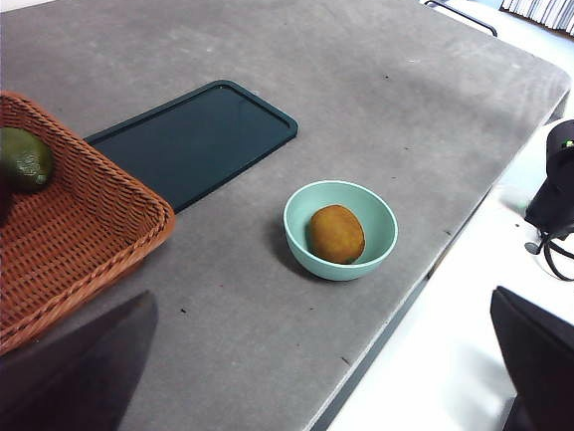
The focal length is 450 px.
What's the straight-line gap from fingertip to the yellow-brown fruit? -> Approximately 13.6 inches
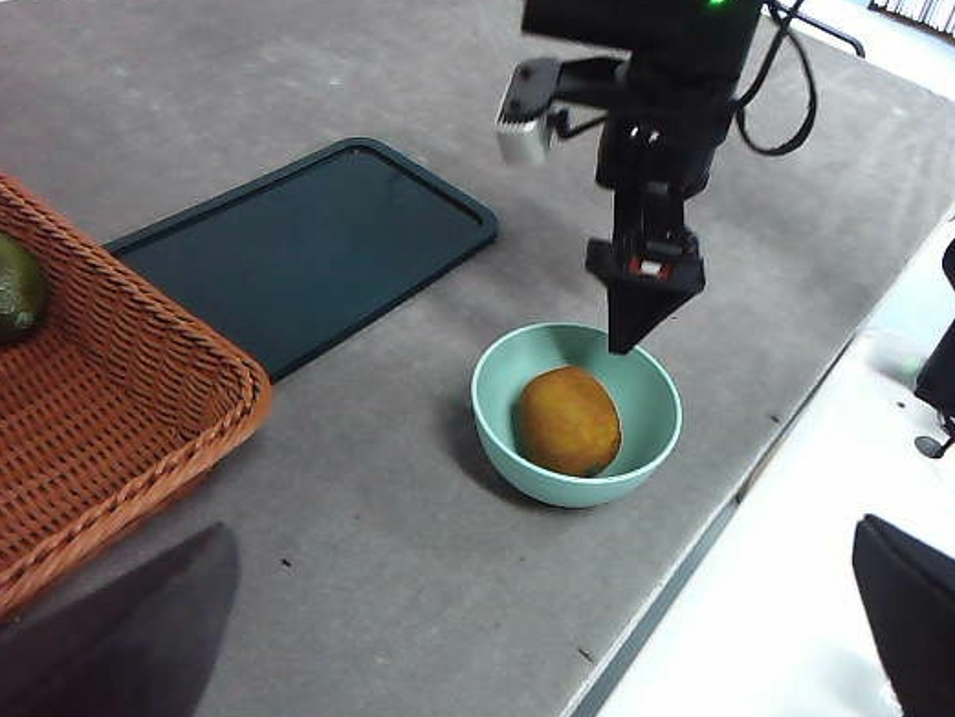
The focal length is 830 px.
What's the straight-line gap from fingertip to the teal bowl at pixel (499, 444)? -> Approximately 12.5 inches
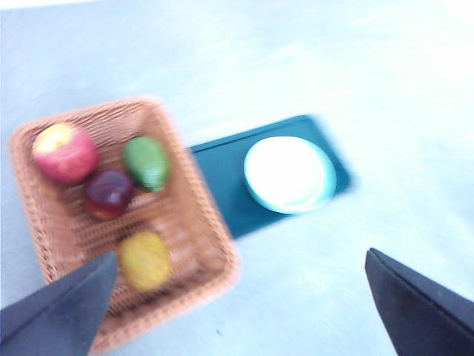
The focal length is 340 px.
What's the straight-line gap from fingertip to the yellow-brown fruit? -> Approximately 11.4 inches
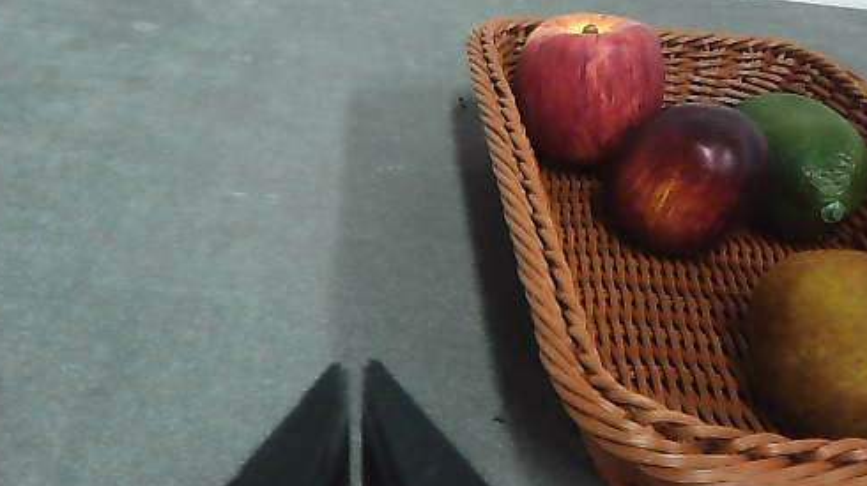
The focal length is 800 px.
What's the straight-line gap from fingertip to the dark red-purple fruit at pixel (689, 177)? -> Approximately 9.3 inches
